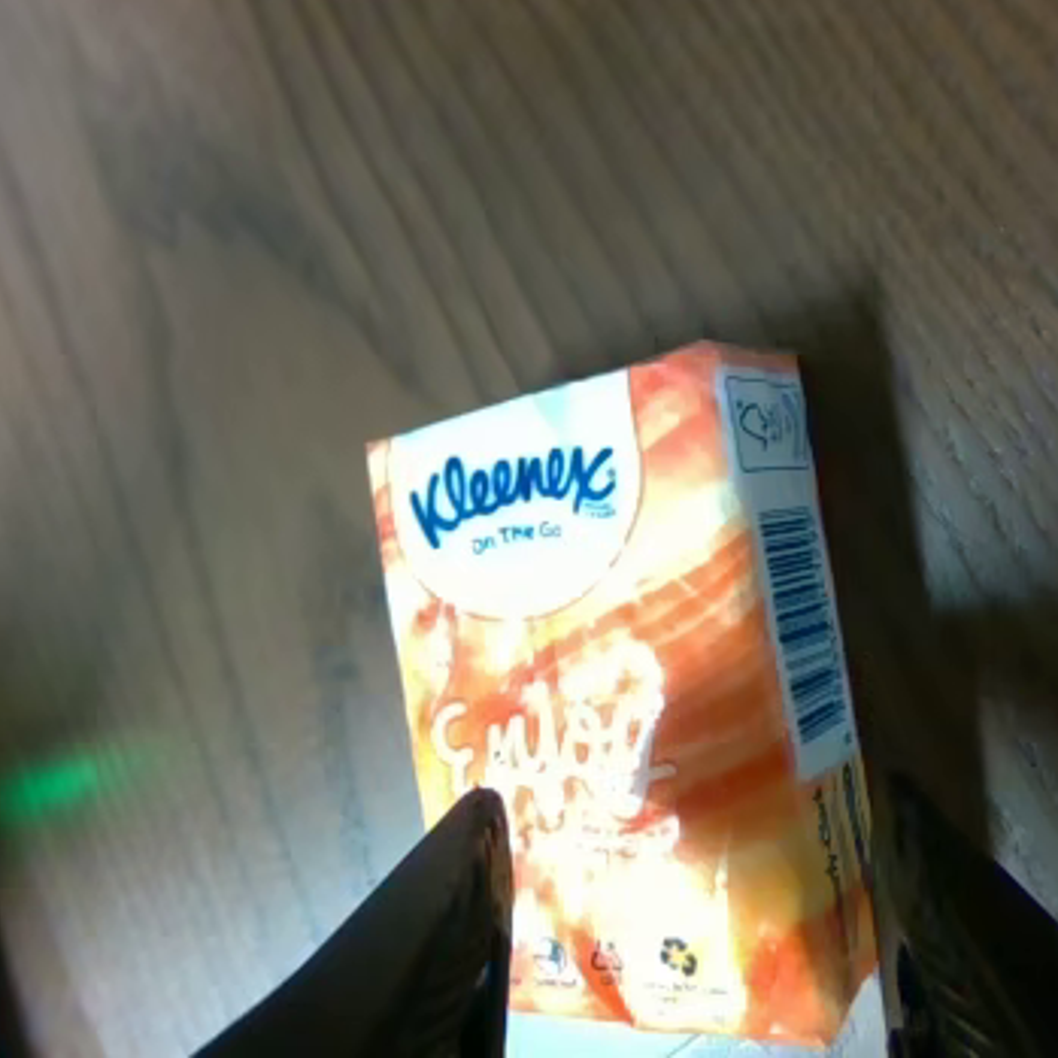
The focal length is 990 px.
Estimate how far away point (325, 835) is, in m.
0.174
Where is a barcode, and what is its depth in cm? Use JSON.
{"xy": [789, 538], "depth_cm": 11.2}
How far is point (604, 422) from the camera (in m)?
0.110
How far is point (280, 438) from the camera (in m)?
0.175
